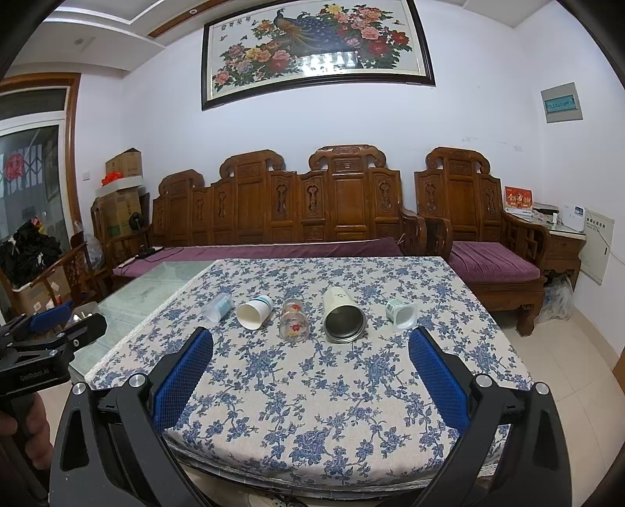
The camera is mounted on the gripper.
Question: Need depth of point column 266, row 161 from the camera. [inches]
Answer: 63.6 inches

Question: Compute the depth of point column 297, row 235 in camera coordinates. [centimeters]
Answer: 164.3 centimeters

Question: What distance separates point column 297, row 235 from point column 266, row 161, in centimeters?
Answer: 59.3 centimeters

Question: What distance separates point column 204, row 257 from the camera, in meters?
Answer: 1.486 meters

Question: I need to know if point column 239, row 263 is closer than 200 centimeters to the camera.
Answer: yes

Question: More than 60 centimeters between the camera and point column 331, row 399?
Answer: no

